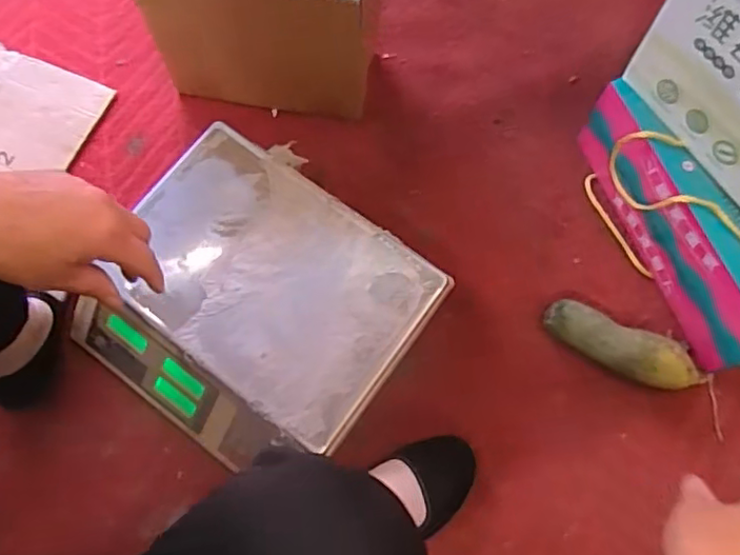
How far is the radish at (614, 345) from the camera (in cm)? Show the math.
Endpoints: (542, 315), (705, 381)
Physical size ≈ 20.1 cm
Size in pixels = √((705 - 542)² + (381 - 315)²) = 176 px
Focal length ≈ 630 px
Depth = focal length · physical size / size in pixels = 630 · 20.1 / 176 = 71.9 cm
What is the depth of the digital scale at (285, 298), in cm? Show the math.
Endpoints: (135, 207), (381, 386)
Physical size ≈ 34.8 cm
Size in pixels = √((381 - 135)² + (386 - 207)²) = 304 px
Depth = focal length · physical size / size in pixels = 630 · 34.8 / 304 = 72.1 cm
